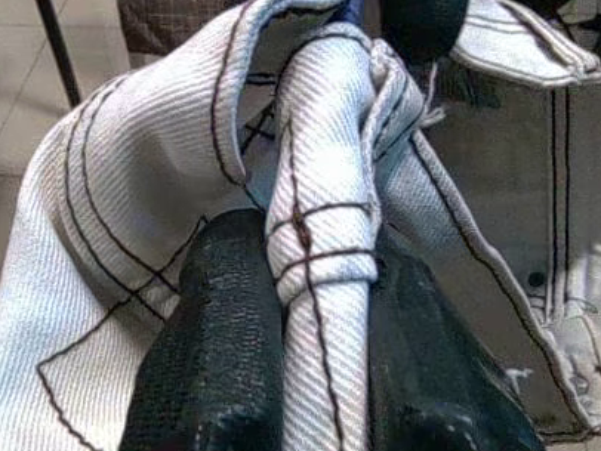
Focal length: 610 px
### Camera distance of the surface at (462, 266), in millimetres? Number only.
120

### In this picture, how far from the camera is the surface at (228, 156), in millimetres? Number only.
84

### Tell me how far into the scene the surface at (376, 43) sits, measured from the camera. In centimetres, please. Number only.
8.4

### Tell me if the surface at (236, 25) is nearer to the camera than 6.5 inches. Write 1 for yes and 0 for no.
1

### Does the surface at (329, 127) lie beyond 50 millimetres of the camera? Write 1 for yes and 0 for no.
1

